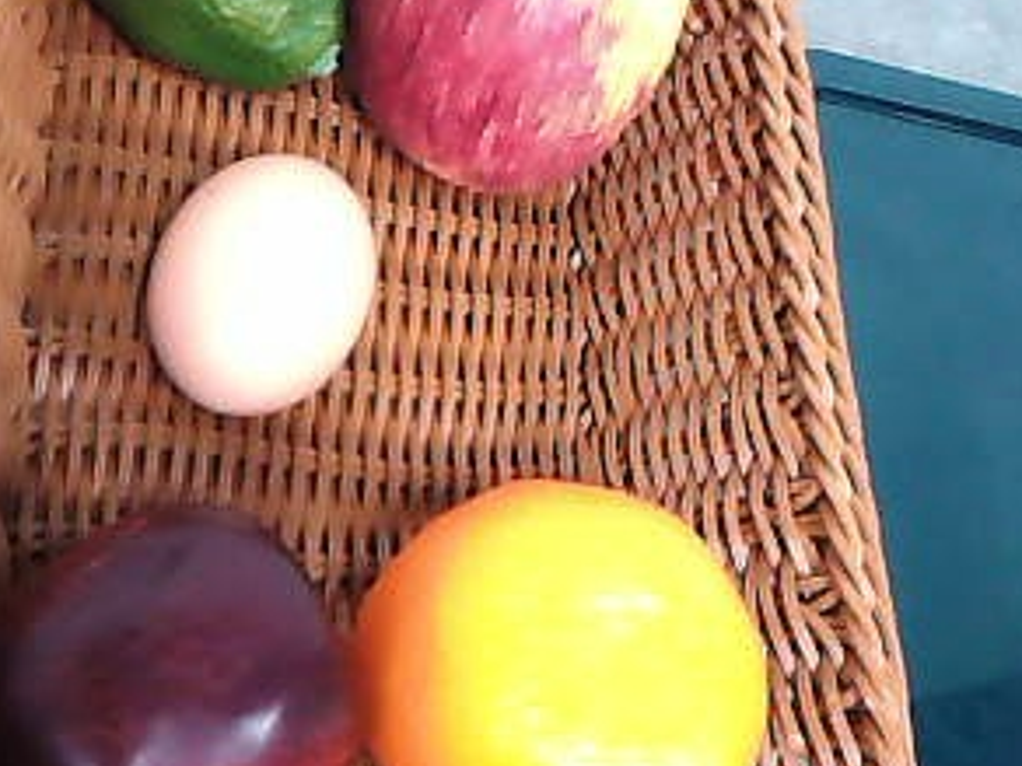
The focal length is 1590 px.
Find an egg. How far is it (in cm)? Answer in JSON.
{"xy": [267, 264], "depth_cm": 30.7}
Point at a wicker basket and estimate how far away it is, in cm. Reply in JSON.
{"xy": [638, 334], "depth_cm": 36.5}
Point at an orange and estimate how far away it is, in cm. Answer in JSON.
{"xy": [561, 666], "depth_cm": 27.4}
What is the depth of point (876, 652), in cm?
30.8
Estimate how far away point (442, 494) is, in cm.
34.9
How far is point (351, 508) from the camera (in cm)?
33.9
